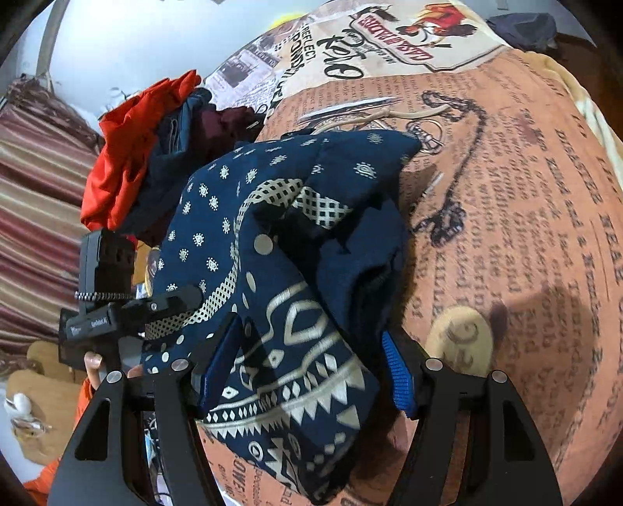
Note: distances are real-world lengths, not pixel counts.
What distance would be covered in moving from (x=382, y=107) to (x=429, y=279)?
217mm

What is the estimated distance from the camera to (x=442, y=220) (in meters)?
0.115

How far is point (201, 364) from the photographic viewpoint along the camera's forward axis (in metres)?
0.072

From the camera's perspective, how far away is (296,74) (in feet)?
1.061

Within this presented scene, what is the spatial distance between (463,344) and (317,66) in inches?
16.38

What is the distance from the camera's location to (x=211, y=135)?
11.27 inches

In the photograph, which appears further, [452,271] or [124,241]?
[124,241]

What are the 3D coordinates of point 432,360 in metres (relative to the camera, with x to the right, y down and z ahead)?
(0.047, 0.037, 0.073)

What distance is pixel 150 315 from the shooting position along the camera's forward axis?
0.145 m

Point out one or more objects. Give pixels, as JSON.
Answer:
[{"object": "orange printed bedspread", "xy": [525, 217]}]

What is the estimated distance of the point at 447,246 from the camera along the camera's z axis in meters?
0.104

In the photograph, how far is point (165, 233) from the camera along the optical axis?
0.400 metres

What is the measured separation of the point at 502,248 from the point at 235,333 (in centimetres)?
13.0

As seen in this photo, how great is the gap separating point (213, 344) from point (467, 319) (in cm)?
10.4

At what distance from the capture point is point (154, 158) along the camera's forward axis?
24.3 cm

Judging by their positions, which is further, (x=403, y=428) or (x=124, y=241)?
(x=124, y=241)

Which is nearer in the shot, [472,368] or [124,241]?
[472,368]

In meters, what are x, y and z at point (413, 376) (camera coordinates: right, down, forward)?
(0.036, 0.039, 0.066)
